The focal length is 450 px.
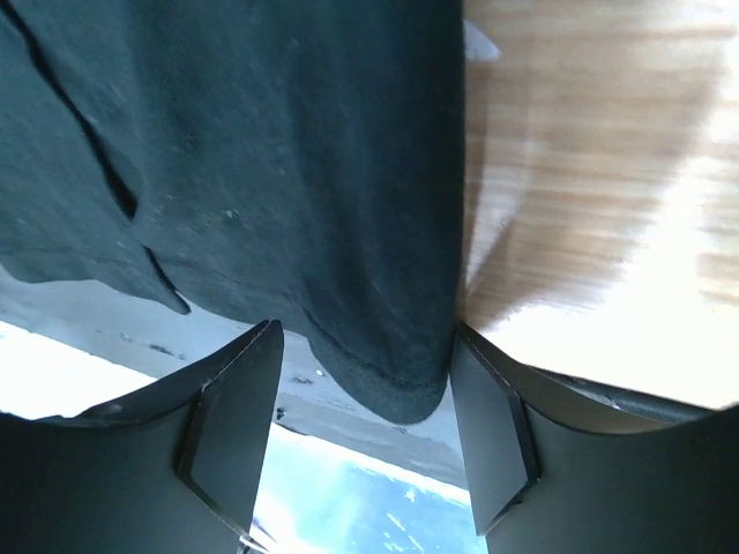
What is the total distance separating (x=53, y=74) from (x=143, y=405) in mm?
114

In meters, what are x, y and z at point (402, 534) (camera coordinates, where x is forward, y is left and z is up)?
(0.325, -0.023, -0.187)

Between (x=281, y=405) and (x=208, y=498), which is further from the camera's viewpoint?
(x=281, y=405)

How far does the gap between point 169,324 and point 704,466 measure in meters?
0.24

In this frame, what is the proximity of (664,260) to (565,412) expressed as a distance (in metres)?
0.05

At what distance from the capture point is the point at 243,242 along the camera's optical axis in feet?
0.48

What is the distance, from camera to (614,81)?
0.264 ft

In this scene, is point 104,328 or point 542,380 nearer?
point 542,380

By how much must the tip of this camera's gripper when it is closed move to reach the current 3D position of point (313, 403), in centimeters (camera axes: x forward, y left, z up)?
(8.1, 2.7, -4.7)

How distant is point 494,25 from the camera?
0.08m

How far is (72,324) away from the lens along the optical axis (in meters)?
0.30

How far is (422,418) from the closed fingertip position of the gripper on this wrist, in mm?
39

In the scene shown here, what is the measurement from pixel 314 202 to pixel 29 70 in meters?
0.10

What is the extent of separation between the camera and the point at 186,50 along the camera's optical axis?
103mm

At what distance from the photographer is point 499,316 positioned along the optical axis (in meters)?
0.14

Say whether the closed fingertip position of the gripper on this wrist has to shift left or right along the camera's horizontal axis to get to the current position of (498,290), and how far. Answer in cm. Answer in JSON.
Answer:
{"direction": "right", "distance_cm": 3.9}

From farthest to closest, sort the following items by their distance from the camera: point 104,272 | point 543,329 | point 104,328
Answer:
point 104,328
point 104,272
point 543,329

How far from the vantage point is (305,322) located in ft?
0.53

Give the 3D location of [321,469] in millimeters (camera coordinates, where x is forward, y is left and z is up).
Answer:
(301, 33, -129)

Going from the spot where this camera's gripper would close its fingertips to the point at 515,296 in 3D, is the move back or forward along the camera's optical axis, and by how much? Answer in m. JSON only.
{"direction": "back", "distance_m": 0.022}

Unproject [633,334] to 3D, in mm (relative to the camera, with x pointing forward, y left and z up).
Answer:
(119, -70, -15)

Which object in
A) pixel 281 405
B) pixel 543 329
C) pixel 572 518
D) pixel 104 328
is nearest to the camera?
pixel 572 518

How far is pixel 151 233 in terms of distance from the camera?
0.16m

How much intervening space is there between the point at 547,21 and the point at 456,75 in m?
0.02

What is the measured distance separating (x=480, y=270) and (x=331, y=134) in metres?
0.06

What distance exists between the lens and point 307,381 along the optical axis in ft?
0.71
